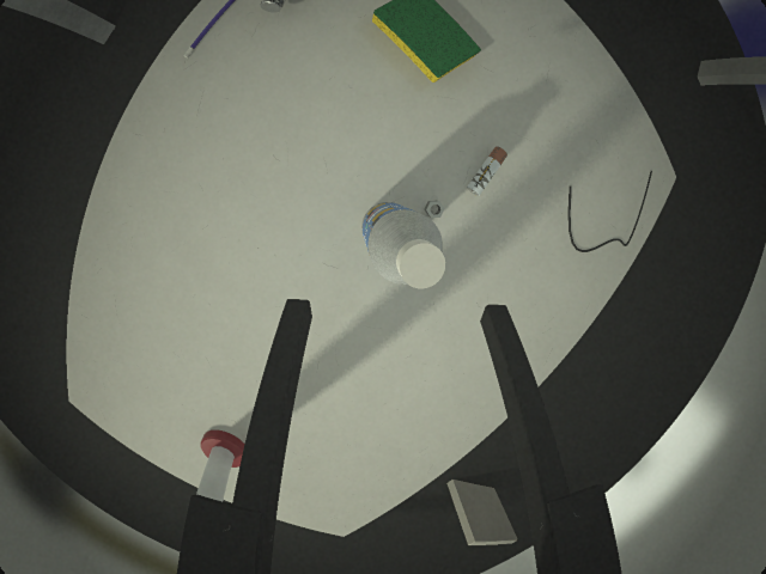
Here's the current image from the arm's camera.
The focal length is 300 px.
the sponge from gripper fingertips (cm): 31.5
the pencil/the nut closer to jaws: nut
gripper advance to level with the battery (cm): 24.2
